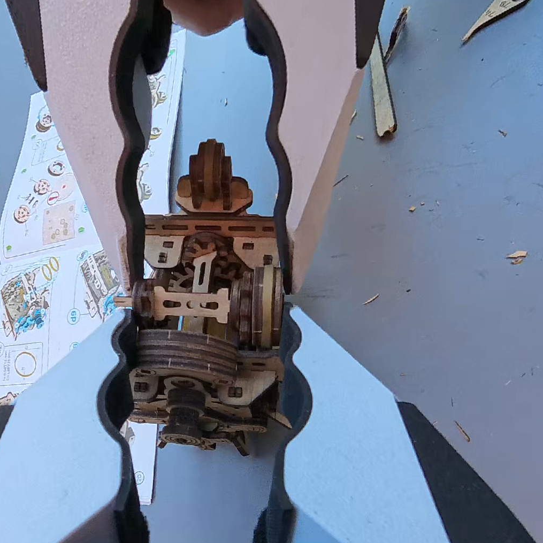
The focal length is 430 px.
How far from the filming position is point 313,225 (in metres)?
0.14

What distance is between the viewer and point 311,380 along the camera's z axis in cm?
9.8

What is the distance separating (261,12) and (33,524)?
125 mm

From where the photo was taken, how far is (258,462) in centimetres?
18.3

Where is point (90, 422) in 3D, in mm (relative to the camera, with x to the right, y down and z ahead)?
(-37, 31, 79)

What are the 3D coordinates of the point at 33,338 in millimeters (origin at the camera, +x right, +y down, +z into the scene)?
(-150, 43, 249)

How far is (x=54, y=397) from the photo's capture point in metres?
0.09

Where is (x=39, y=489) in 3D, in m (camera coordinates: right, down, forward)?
(-0.040, 0.037, 0.063)

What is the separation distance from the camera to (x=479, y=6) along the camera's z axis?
0.25m

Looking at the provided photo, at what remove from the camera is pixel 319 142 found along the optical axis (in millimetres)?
130

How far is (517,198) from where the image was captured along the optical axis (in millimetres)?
203

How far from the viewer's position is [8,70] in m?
0.39

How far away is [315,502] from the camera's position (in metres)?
0.07
